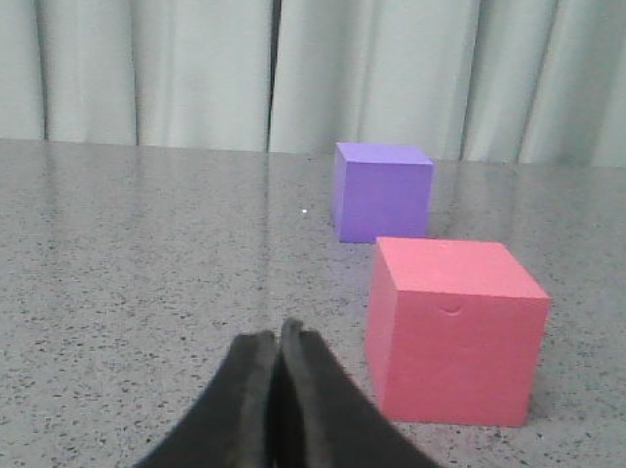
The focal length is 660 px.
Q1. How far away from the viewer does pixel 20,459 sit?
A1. Approximately 240 millimeters.

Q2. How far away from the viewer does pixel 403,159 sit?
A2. Approximately 466 millimeters.

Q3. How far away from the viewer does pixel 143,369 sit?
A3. Approximately 301 millimeters.

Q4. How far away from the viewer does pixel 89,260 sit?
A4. Approximately 413 millimeters.

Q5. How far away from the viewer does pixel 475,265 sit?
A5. Approximately 290 millimeters.

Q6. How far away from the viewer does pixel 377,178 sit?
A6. Approximately 459 millimeters.

